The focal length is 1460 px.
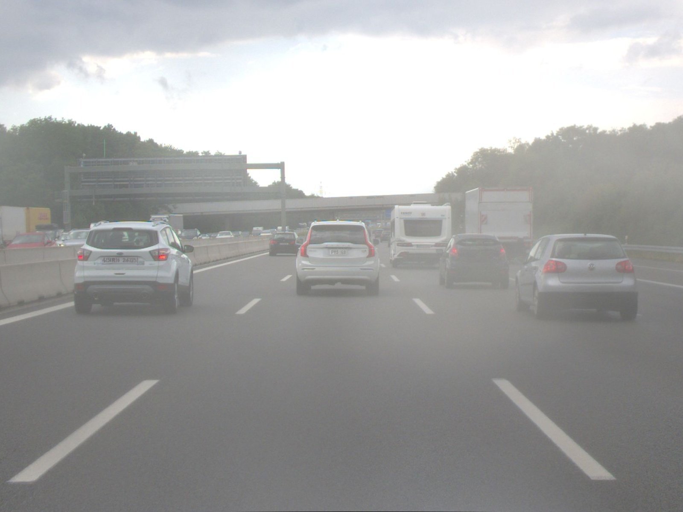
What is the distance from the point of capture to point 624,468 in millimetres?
9450

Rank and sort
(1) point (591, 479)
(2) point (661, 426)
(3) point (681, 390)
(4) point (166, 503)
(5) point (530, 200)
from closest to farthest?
(4) point (166, 503), (1) point (591, 479), (2) point (661, 426), (3) point (681, 390), (5) point (530, 200)

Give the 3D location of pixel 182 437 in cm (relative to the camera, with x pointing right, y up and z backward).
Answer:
(-117, -133, -1078)

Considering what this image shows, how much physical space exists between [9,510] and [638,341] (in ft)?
43.8

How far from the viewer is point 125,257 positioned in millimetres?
24214

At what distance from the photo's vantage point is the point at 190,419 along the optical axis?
11798 millimetres

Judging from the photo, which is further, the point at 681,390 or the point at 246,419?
the point at 681,390

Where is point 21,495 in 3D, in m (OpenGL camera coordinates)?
(-1.85, -1.37, -8.47)

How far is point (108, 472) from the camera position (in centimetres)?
917

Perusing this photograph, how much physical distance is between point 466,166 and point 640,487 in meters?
58.3

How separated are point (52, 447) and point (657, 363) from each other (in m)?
9.10

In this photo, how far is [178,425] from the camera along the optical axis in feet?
37.8

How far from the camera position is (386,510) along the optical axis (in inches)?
313

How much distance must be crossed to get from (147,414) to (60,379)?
315cm

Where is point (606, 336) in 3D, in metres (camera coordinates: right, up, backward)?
(3.80, -1.15, -20.91)

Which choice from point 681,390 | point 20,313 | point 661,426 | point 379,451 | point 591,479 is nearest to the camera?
point 591,479

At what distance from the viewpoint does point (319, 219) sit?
32.3m

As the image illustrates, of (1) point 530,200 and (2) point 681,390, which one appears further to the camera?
(1) point 530,200

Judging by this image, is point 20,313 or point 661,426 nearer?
point 661,426

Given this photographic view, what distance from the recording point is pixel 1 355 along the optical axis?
1755cm

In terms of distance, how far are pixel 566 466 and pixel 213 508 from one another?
2.62 metres

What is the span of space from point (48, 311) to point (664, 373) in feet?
46.1

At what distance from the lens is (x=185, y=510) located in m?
7.88
